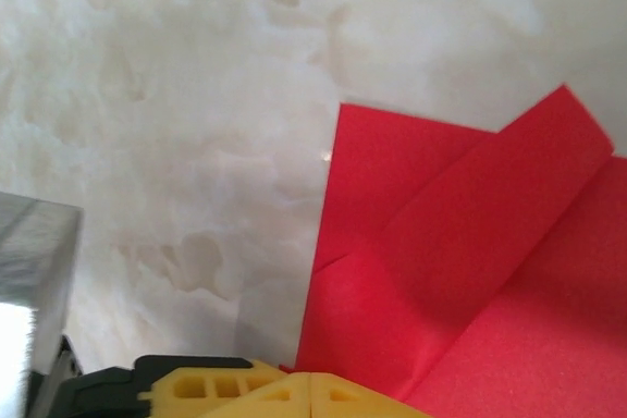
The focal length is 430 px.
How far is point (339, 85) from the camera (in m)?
0.128
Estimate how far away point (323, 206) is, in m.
0.139
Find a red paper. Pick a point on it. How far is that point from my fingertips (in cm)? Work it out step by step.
Where the fingertips would meet: at (313, 394), depth ≈ 9.3 cm
Red paper: at (437, 207), depth ≈ 11.6 cm
Ahead = object depth − fingertip depth = 11.6 − 9.3 = 2.3 cm
Right of the fingertips ≈ 3.3 cm
Down from the fingertips ≈ -4.2 cm
Total distance = √(ahead² + right² + down²) = √(2.3² + 3.3² + (-4.2)²) = 5.8 cm
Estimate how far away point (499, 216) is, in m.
0.106
